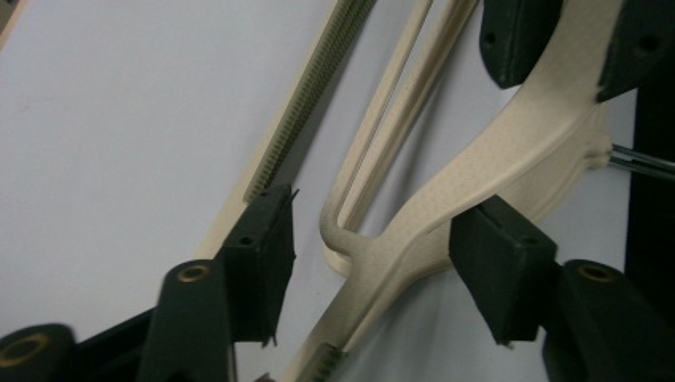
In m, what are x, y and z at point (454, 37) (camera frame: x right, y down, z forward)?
(0.051, -0.068, 0.151)

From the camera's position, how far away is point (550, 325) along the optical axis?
6.9 centimetres

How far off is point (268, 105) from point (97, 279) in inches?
5.50

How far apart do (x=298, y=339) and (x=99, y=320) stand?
12.3 centimetres

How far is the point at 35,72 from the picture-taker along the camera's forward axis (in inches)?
11.61

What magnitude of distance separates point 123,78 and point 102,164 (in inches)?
2.54

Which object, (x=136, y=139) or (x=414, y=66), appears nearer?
(x=414, y=66)

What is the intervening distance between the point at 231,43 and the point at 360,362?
187mm

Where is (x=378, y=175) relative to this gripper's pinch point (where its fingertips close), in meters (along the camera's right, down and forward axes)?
(0.007, -0.014, 0.033)

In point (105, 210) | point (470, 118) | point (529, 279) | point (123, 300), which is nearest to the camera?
point (529, 279)

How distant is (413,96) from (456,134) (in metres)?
0.026

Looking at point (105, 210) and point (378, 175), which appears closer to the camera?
point (378, 175)

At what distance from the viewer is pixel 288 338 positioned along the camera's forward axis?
5.64 inches

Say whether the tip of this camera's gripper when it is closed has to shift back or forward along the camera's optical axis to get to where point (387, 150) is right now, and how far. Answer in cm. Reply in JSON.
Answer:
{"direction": "forward", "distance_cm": 3.4}

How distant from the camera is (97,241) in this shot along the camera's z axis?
20.5cm

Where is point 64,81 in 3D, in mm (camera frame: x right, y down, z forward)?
(-217, -87, 272)

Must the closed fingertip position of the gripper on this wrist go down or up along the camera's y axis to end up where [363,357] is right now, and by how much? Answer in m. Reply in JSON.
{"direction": "down", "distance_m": 0.055}

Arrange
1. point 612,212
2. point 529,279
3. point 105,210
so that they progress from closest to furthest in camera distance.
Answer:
point 529,279
point 612,212
point 105,210

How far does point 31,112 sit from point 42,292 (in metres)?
0.158

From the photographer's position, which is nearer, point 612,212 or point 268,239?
point 268,239

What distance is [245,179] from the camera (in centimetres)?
17.0

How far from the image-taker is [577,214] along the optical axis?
116 mm

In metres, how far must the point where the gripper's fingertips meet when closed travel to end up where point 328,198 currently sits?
0.040

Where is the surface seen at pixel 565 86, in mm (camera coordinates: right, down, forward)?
(52, -24, 78)

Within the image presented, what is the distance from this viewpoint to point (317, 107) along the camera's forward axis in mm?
170

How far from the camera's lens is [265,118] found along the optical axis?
0.181m

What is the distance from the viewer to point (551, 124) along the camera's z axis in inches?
3.12
